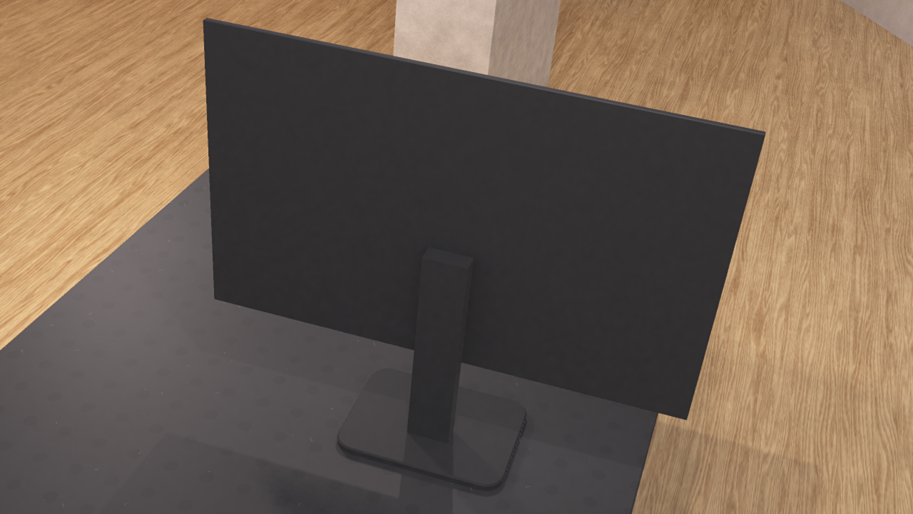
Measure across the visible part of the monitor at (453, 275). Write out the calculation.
Real size ≈ 61.5 cm
Endpoints: (211, 226), (711, 328)
Size in the image = sqrt((711 - 211)^2 + (328 - 226)^2) = 510 px
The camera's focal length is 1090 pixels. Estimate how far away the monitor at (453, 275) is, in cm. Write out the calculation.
Distance = focal length * real size / size in the image = 1090 * 61.5 / 510 = 131.4 cm
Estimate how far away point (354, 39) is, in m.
4.095
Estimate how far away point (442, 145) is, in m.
1.195
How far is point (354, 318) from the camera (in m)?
1.358
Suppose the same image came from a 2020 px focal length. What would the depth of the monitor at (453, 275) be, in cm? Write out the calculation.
Distance = focal length * real size / size in the image = 2020 * 61.5 / 510 = 243.6 cm
